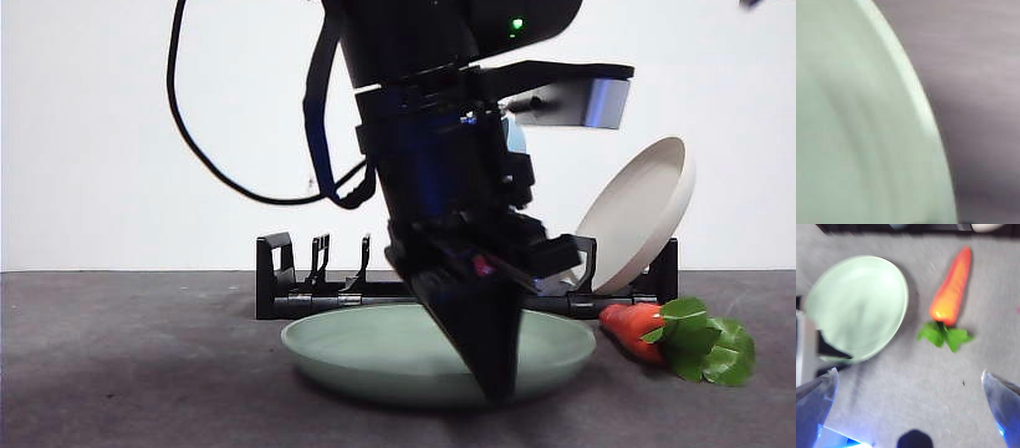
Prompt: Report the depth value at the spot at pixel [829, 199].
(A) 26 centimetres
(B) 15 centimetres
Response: B

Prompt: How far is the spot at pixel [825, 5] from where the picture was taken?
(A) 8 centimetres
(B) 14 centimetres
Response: B

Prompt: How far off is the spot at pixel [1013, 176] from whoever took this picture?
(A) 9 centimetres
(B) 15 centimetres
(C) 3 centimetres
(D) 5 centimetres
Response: B

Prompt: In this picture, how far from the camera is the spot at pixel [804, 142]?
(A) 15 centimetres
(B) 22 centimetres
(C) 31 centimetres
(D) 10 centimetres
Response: A

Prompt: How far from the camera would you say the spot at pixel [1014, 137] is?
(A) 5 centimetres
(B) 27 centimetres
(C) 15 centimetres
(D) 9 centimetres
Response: C

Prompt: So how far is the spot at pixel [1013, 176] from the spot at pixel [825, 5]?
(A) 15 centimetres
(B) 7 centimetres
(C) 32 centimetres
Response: B

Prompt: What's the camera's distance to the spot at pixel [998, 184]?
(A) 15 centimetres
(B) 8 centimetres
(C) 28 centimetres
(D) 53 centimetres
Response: A

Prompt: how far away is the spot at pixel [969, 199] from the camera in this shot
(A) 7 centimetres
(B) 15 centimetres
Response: B

